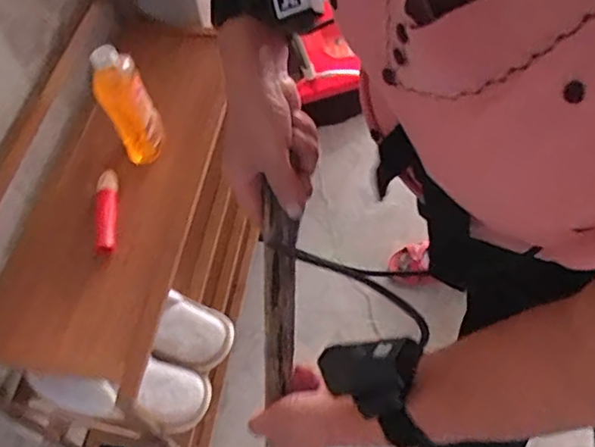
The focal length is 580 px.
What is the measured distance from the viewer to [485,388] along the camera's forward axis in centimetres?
33.5

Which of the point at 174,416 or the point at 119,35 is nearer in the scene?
the point at 174,416

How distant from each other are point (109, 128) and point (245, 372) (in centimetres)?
54.4

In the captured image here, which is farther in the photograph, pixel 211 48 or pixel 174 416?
pixel 211 48

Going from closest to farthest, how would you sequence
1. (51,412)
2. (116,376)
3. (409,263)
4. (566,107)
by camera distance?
(566,107)
(116,376)
(51,412)
(409,263)

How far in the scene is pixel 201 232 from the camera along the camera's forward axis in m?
0.92

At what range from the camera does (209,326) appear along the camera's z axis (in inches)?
32.84

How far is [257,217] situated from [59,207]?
1.586 feet

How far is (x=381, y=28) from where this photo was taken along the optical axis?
0.970 feet

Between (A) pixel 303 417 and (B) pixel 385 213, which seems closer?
(A) pixel 303 417

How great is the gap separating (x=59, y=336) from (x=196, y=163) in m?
0.30

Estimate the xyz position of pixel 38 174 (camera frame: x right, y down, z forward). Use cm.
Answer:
(-37.0, -7.0, 83.0)

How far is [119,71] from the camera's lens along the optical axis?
0.78 meters

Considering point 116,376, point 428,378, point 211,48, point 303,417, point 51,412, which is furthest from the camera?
point 211,48

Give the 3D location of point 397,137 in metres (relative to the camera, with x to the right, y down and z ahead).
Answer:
(0.071, -0.061, 0.416)

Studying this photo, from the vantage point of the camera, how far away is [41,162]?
2.729 ft

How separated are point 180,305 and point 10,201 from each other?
0.27 metres

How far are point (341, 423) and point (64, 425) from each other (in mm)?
719

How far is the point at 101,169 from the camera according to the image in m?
0.89

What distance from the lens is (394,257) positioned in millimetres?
1253

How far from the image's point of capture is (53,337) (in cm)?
71.1

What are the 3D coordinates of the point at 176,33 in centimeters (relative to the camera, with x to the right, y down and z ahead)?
(-22.4, -35.1, 107.8)

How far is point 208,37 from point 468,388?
0.90 metres
